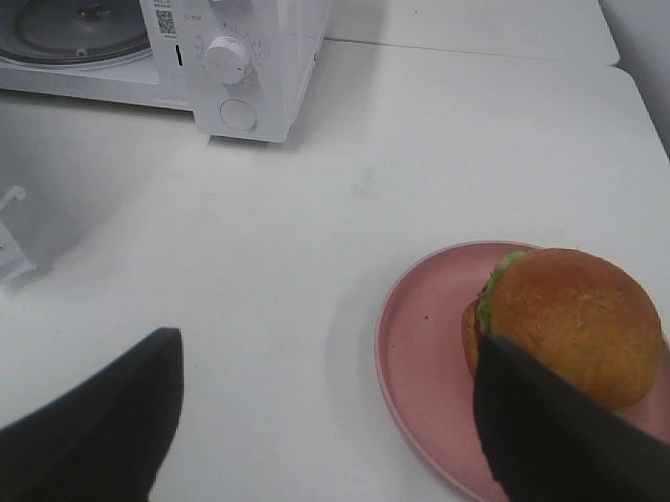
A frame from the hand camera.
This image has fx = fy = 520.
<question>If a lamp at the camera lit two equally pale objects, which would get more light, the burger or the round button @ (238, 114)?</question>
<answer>The burger.</answer>
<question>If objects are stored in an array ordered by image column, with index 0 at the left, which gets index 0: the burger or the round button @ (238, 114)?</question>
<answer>The round button.</answer>
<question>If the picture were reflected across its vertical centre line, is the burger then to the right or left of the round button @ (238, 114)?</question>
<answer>Left.</answer>
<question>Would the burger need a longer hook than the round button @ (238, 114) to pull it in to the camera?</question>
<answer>No.</answer>
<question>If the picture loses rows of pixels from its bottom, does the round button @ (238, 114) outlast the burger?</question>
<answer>Yes.</answer>
